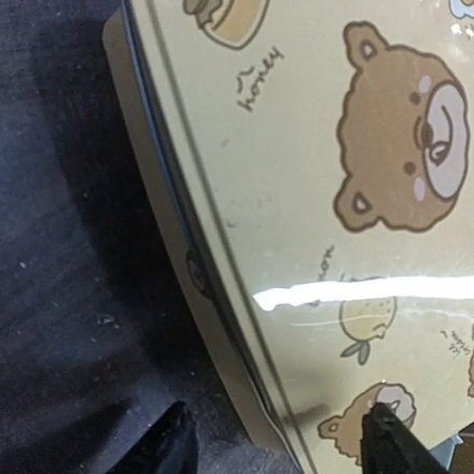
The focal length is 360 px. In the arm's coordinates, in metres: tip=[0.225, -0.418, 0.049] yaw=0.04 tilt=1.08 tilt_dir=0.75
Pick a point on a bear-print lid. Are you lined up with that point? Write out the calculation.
Bear-print lid: pixel (346, 111)
Spot straight below the gripper: (280, 421)
Offset right in the picture ≈ -0.016 m (as if seen from straight overhead; perspective puts the point's pixel right of the landing spot)
Offset up in the picture ≈ 0.077 m
Picture right, in the arm's axes = (cos(yaw), sin(yaw)) = (cos(0.04), sin(0.04)) = (0.999, 0.040)
Picture up, in the arm's axes = (-sin(yaw), cos(yaw)) = (-0.040, 0.999)
Move = offset right × picture right + offset up × picture up = -0.016 × (0.999, 0.040) + 0.077 × (-0.040, 0.999) = (-0.019, 0.076) m
Target = tip + move = (0.225, -0.418) + (-0.019, 0.076) = (0.206, -0.342) m
Distance to move = √((-0.019)² + 0.076²) = 0.078 m
Lined up (within 0.02 m)? 0.078 ≥ 0.02, so no
